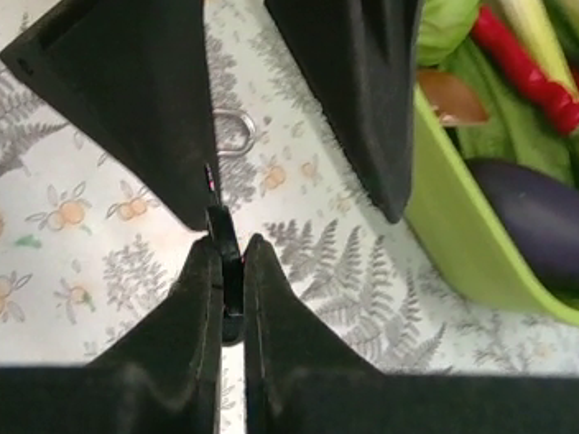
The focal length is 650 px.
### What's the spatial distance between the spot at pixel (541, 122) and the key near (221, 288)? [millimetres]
404

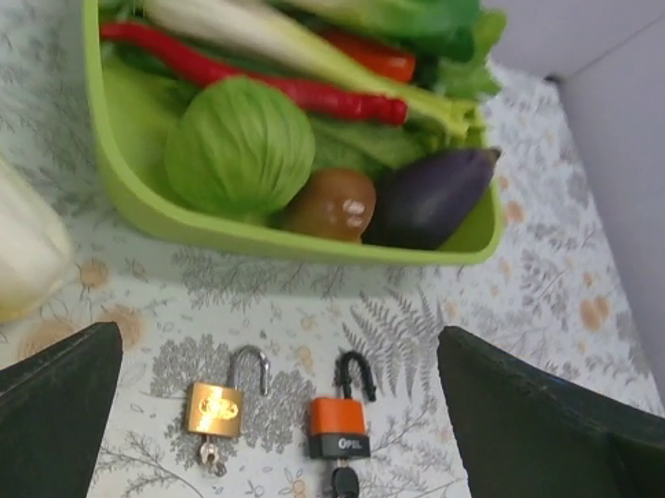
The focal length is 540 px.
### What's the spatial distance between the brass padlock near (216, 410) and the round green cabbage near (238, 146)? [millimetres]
167

